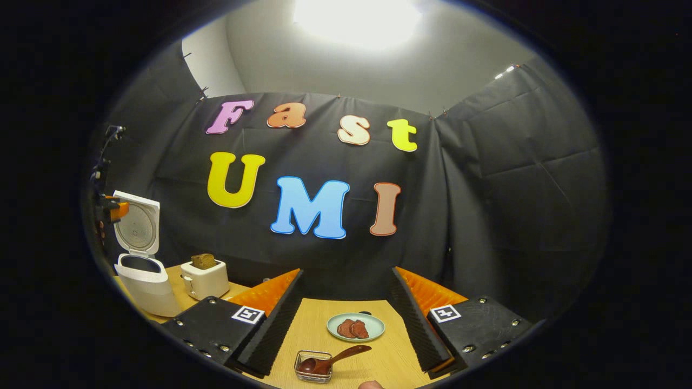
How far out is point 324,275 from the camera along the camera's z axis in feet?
2.421

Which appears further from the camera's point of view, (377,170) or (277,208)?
(377,170)

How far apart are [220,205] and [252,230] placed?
238 mm

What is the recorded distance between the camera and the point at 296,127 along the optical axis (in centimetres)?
88.5

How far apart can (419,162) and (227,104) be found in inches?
53.80

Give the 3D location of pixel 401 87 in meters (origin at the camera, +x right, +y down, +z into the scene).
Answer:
(0.725, -1.677, 1.808)

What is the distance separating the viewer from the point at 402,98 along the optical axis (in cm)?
198.7

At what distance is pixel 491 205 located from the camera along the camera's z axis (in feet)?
1.892

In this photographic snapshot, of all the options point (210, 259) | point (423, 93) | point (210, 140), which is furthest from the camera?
point (423, 93)

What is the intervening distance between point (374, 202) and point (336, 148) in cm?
38.2

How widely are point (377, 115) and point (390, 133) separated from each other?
0.191 m

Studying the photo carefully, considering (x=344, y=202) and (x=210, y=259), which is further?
(x=344, y=202)

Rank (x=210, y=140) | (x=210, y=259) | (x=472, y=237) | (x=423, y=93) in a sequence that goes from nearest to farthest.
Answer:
(x=210, y=259), (x=472, y=237), (x=210, y=140), (x=423, y=93)

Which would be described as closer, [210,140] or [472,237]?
[472,237]

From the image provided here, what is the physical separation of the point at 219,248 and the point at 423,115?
170.1cm

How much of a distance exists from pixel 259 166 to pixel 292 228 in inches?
15.36

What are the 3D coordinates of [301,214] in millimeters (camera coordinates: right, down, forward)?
(-211, 90, 777)

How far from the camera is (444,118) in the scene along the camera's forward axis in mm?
1019

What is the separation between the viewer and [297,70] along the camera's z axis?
1707 millimetres

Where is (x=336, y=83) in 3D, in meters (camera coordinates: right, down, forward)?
(-0.152, -1.805, 1.923)

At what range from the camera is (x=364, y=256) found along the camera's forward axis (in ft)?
2.585

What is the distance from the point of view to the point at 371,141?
3.143 feet

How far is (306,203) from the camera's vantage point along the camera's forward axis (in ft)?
2.599
